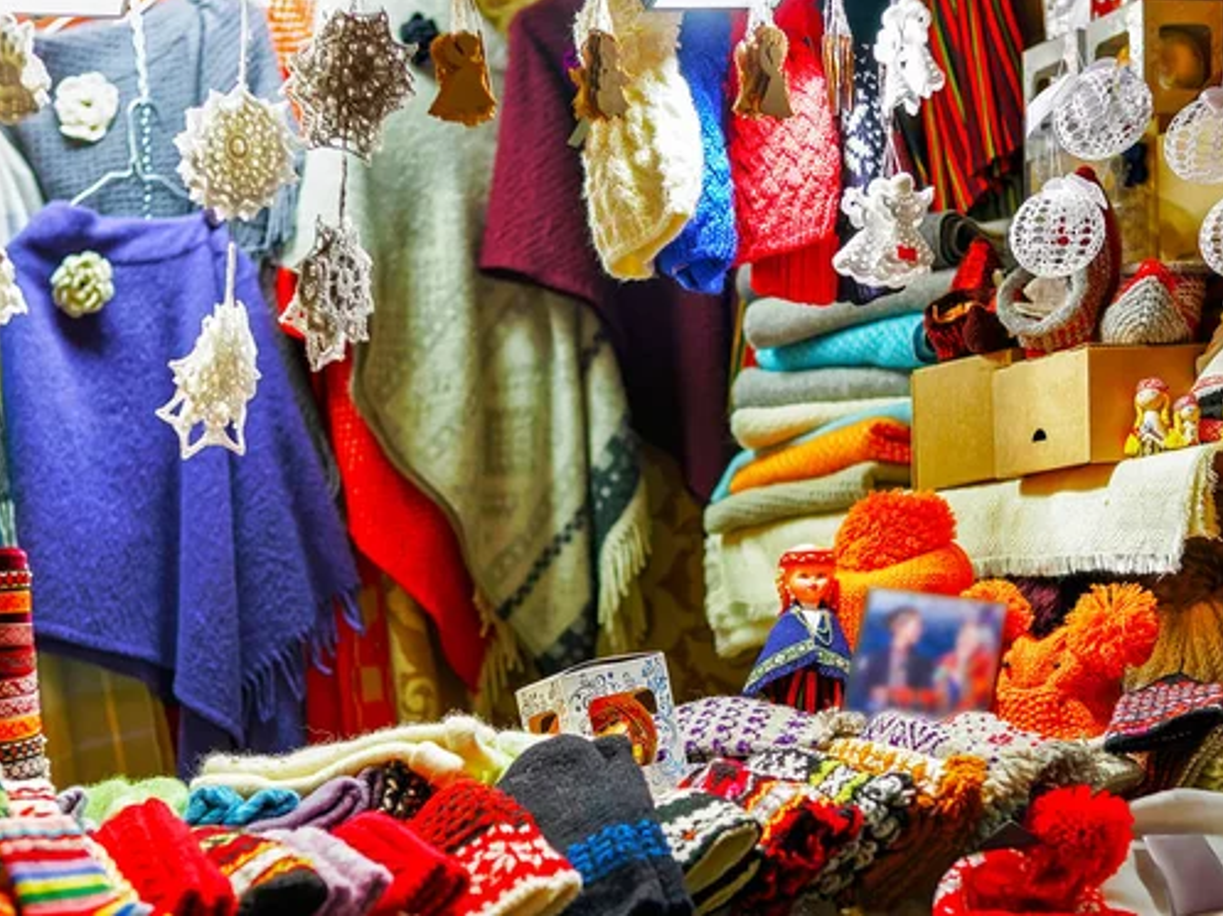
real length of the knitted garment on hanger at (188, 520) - 2.5 ft.
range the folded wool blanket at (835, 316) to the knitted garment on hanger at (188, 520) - 2.9 ft.
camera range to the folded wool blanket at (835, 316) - 11.9 ft.
